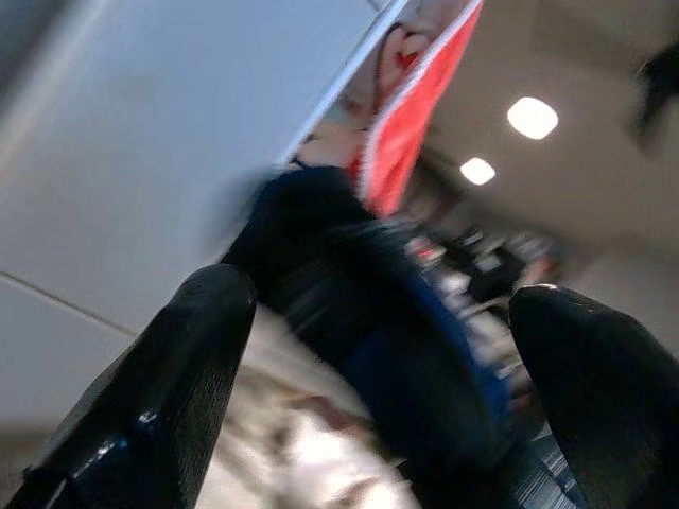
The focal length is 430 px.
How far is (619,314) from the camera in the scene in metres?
0.08

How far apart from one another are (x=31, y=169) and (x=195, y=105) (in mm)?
98

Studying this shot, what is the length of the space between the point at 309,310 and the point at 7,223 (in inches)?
8.89

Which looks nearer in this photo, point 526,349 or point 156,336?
point 156,336

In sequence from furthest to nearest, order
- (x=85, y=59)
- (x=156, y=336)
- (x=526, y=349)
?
(x=85, y=59) > (x=526, y=349) > (x=156, y=336)

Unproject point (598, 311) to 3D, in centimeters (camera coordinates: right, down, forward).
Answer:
(4.8, 1.1, 8.0)

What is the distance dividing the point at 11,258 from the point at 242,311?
23.8 cm

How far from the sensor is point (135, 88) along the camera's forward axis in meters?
0.25

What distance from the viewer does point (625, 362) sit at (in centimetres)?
6.9

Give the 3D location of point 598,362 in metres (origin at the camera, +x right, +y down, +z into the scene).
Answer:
(0.044, 0.019, 0.074)

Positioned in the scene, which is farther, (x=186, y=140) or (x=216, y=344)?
(x=186, y=140)

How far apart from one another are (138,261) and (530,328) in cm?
24.6

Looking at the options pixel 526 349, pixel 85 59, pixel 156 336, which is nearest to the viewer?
pixel 156 336

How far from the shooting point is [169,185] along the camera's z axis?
0.27 meters

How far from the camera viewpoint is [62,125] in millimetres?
240

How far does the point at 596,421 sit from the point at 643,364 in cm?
1.3

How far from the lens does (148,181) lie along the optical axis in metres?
0.26

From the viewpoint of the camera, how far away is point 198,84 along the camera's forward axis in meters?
0.26

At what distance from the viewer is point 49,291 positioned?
261 mm

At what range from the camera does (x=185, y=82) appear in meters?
0.26

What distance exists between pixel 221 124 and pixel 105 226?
0.09 meters

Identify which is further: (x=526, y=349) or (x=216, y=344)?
(x=526, y=349)

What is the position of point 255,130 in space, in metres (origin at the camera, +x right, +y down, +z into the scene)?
(-0.057, -0.080, 0.281)
